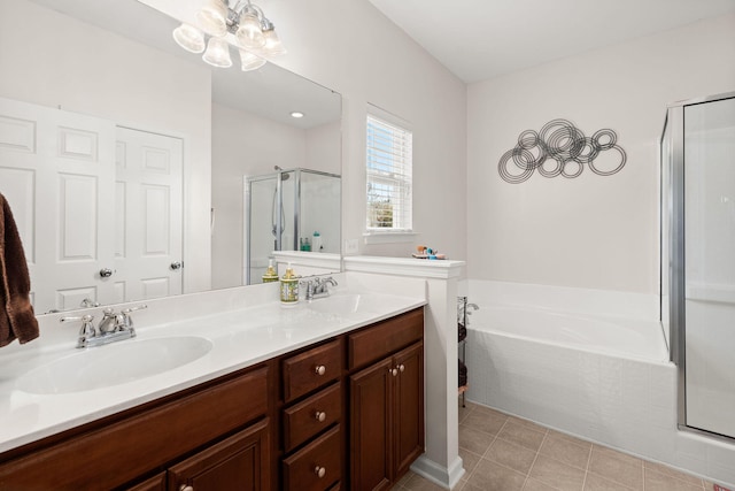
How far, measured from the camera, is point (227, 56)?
5.07 ft

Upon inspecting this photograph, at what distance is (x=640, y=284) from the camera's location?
2.83 meters

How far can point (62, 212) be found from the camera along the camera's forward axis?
1.12 metres

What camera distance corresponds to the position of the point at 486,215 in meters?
3.59

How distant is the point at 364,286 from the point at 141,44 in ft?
4.91

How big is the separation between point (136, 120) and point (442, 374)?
1.74 m

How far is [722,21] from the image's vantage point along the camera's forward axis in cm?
251

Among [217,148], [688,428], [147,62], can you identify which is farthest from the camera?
[688,428]

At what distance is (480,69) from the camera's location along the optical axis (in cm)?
333

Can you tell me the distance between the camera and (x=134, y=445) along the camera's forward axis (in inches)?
30.7

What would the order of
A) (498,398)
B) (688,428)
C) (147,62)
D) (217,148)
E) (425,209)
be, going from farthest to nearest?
(425,209), (498,398), (688,428), (217,148), (147,62)

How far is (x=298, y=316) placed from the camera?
4.99 ft

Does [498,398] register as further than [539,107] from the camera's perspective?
No

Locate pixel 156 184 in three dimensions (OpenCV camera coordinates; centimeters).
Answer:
(-80, -23, 132)

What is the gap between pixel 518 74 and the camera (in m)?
3.37

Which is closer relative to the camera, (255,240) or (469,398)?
(255,240)

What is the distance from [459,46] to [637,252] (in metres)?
2.23

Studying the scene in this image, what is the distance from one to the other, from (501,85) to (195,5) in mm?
2921

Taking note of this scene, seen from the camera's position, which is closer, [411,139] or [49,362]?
[49,362]

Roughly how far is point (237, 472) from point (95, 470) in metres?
0.36

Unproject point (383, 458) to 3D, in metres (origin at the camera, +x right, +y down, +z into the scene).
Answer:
(0.07, 0.93, 1.53)

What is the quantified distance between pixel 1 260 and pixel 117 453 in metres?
0.53

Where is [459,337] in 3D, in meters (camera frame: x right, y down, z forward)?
(0.67, 0.66, 2.52)
